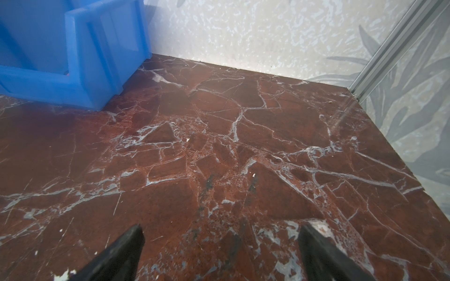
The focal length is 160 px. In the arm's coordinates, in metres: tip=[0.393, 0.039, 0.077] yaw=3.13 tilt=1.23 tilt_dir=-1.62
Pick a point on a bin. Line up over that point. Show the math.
Bin: at (80, 54)
Going straight down, the gripper lands at: (209, 255)
Offset right in the picture ≈ -0.171 m
Offset up in the picture ≈ 0.178 m
Picture right, in the arm's axes = (cos(yaw), sin(yaw)) = (cos(3.13), sin(3.13)) = (-1.000, 0.012)
Picture up, in the arm's axes = (-sin(yaw), cos(yaw)) = (-0.012, -1.000)
Move = offset right × picture right + offset up × picture up = -0.171 × (-1.000, 0.012) + 0.178 × (-0.012, -1.000) = (0.169, -0.180) m
Goal = tip + move = (0.393, 0.039) + (0.169, -0.180) = (0.562, -0.141) m
Length of the move = √(0.169² + (-0.180)²) = 0.247 m
Lined up already (within 0.02 m)? 0.247 ≥ 0.02, so no
